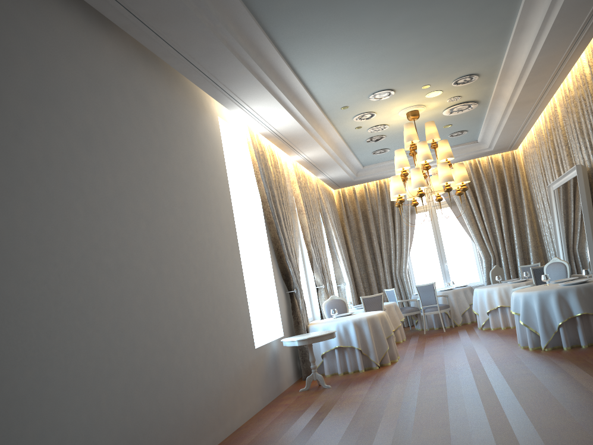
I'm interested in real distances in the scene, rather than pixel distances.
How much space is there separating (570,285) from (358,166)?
6.78m

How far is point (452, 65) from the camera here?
7.87 metres

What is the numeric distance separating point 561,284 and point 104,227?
20.7 ft

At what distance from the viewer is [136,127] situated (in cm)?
520

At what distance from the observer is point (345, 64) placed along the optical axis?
7171 mm

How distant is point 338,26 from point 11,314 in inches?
180

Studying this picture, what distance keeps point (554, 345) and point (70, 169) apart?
6.74 metres

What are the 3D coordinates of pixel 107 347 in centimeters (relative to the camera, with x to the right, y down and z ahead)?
(-146, 96, 408)

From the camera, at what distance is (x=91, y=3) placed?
14.4ft

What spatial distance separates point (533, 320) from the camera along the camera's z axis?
7672 millimetres

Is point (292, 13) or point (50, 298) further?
point (292, 13)

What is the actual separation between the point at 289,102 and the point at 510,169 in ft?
28.1

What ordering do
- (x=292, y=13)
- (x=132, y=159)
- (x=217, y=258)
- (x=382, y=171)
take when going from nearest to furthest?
1. (x=132, y=159)
2. (x=292, y=13)
3. (x=217, y=258)
4. (x=382, y=171)

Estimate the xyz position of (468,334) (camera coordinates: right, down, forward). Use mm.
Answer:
(3446, 2236, 10566)

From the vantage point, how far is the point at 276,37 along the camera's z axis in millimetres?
6077

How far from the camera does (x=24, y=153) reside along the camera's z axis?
11.9 feet

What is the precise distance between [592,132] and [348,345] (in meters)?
5.08

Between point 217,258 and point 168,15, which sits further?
point 217,258

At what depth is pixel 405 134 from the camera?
30.9 feet

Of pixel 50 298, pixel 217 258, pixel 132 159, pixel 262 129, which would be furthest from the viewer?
pixel 262 129

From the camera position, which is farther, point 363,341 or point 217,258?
point 363,341

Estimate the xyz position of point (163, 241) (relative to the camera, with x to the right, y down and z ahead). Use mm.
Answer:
(-1328, 187, 5262)

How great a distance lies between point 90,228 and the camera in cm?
417
